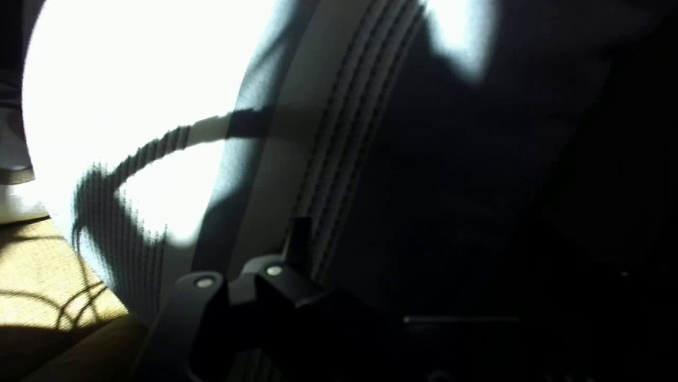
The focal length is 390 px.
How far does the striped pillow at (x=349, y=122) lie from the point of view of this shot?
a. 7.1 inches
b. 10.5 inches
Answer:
a
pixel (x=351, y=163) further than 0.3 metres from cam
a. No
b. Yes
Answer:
a
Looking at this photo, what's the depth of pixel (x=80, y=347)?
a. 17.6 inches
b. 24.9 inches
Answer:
a
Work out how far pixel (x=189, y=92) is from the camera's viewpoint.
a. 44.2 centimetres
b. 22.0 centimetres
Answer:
b
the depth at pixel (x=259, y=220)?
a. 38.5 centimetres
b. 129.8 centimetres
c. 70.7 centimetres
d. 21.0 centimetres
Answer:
d
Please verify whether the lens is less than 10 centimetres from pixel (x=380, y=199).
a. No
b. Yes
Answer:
a
